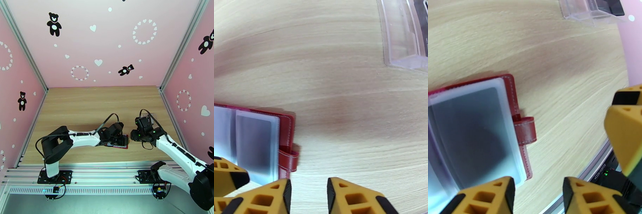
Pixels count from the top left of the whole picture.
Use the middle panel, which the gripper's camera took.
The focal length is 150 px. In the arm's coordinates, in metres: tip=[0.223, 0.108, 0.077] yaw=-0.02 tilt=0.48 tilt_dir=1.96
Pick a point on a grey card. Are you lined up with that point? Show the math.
Grey card: pixel (254, 144)
Spot straight below the gripper: (323, 152)
Gap right in the image ≈ -0.078 m
Gap up in the image ≈ 0.006 m
Image right, in the arm's axes = (cos(yaw), sin(yaw)) = (cos(-0.02), sin(-0.02)) = (1.000, -0.020)
Image up, in the arm's axes = (-sin(yaw), cos(yaw)) = (0.020, 1.000)
Move = gap right × image right + gap up × image up = -0.078 × (1.000, -0.020) + 0.006 × (0.020, 1.000) = (-0.078, 0.008) m
New position = tip + move = (0.223, 0.108) + (-0.078, 0.008) = (0.145, 0.116) m
Length of the move = √((-0.078)² + 0.008²) = 0.078 m
Lined up (within 0.02 m)? 0.078 ≥ 0.02, so no
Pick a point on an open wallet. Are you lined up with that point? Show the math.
Open wallet: pixel (286, 130)
Spot straight below the gripper: (323, 152)
Gap right in the image ≈ -0.040 m
Gap up in the image ≈ 0.024 m
Image right, in the arm's axes = (cos(yaw), sin(yaw)) = (cos(-0.02), sin(-0.02)) = (1.000, -0.020)
Image up, in the arm's axes = (-sin(yaw), cos(yaw)) = (0.020, 1.000)
Move = gap right × image right + gap up × image up = -0.040 × (1.000, -0.020) + 0.024 × (0.020, 1.000) = (-0.040, 0.025) m
New position = tip + move = (0.223, 0.108) + (-0.040, 0.025) = (0.183, 0.133) m
Length of the move = √((-0.040)² + 0.025²) = 0.047 m
Lined up (within 0.02 m)? 0.047 ≥ 0.02, so no
